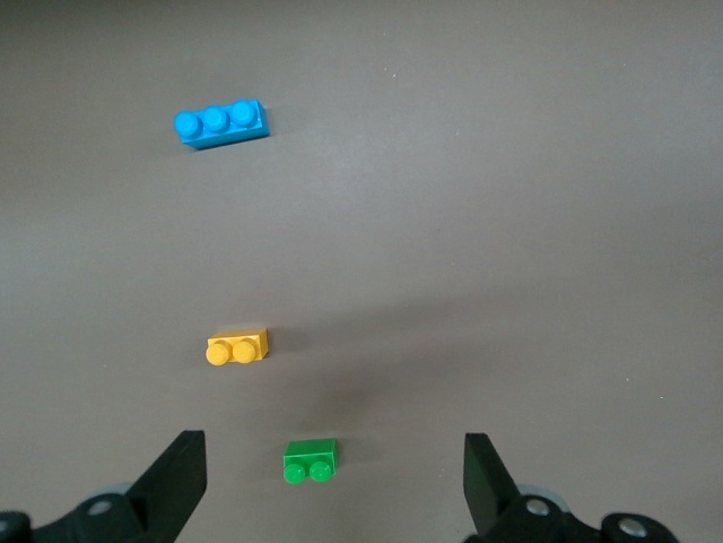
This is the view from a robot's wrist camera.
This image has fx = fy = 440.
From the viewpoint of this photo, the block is 51 cm away.
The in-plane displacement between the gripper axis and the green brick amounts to 6 cm left and 19 cm down.
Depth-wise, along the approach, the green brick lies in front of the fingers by 35 cm.
